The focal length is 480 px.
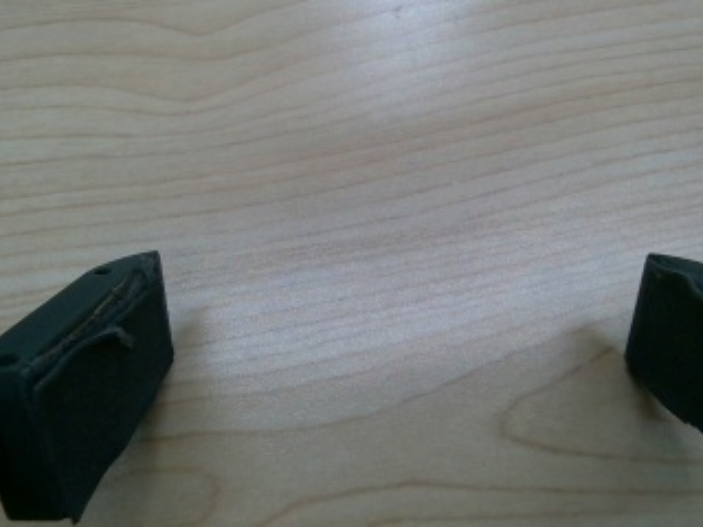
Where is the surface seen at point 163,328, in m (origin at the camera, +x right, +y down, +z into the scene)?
(-0.033, 0.011, 0.083)

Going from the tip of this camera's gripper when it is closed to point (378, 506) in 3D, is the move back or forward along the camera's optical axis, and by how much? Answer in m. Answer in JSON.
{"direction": "back", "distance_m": 0.026}

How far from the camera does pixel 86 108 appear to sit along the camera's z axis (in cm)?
12.4

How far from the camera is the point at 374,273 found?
0.342ft

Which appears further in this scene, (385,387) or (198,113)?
(198,113)

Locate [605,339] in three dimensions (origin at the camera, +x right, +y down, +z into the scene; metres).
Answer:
(0.052, 0.016, 0.098)

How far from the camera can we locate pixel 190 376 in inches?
3.74

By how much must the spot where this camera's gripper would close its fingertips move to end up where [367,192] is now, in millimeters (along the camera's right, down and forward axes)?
(-6, -19, 1)

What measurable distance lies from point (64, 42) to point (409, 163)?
105mm

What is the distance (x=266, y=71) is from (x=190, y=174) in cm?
3.7

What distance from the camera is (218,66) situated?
13.0 cm

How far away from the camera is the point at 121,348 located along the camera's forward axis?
0.071 m

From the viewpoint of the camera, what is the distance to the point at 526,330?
0.099m

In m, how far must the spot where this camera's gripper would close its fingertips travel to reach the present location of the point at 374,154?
0.030

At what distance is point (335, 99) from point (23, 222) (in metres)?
0.081

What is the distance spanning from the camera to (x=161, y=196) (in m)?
0.112

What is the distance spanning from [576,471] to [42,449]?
8.6 cm

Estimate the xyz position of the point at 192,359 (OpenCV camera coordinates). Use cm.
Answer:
(-3.2, 1.9, 9.7)

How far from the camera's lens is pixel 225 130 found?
120 mm

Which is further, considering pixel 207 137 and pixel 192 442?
pixel 207 137

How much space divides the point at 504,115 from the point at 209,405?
98 mm

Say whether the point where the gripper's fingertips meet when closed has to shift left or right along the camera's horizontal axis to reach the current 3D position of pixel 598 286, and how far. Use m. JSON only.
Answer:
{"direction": "right", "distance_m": 0.044}

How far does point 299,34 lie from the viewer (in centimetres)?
13.5

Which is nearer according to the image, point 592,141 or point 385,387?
point 385,387

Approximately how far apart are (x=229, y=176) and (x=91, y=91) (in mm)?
49
